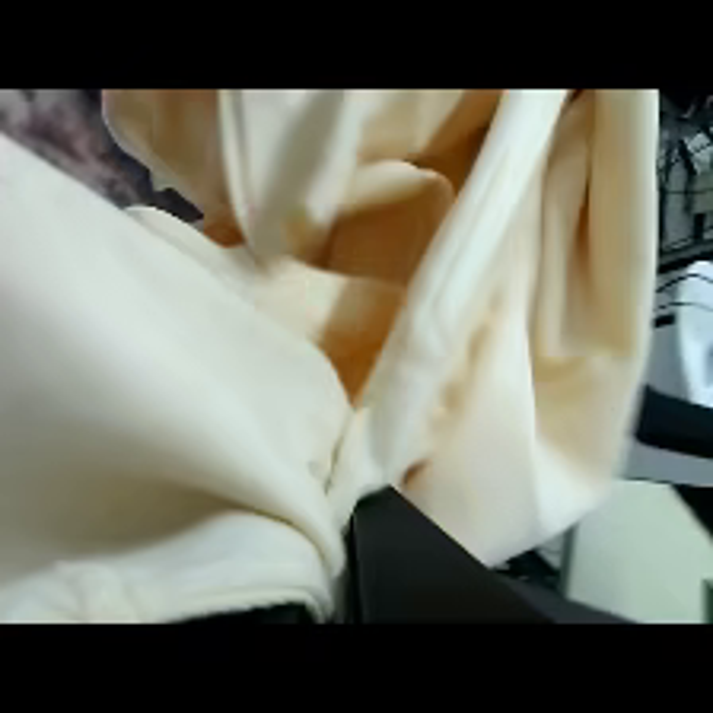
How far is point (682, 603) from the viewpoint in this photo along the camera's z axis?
3.461 ft

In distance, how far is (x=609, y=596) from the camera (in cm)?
89.2

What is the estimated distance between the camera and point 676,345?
1387 mm

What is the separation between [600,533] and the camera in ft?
2.96

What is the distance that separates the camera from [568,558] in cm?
84.4

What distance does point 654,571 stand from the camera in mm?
1003

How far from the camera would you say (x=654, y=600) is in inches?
38.54

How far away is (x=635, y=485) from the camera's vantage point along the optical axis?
3.194 ft
